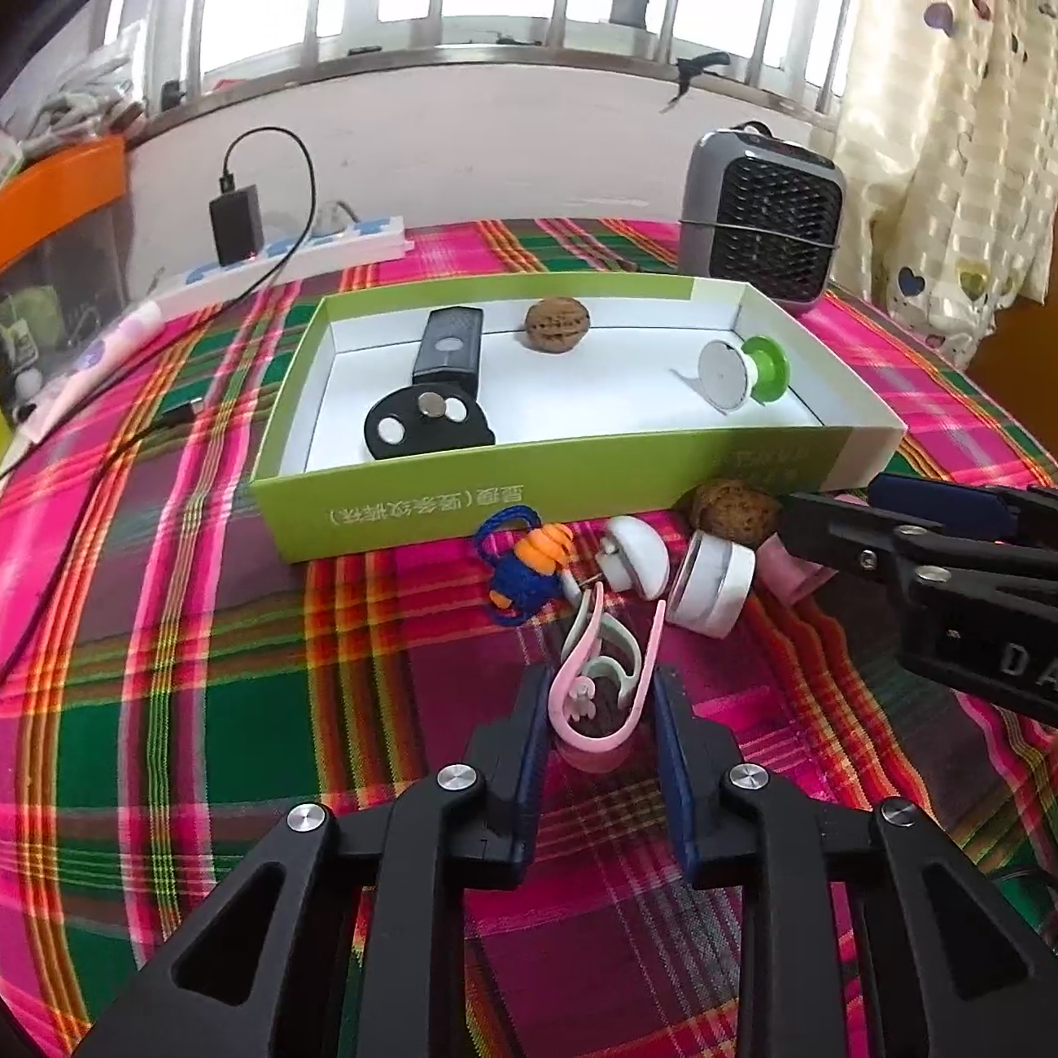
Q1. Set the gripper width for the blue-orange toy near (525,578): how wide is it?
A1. 23 millimetres

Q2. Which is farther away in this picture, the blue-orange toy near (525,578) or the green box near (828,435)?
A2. the green box

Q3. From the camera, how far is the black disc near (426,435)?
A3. 159 millimetres

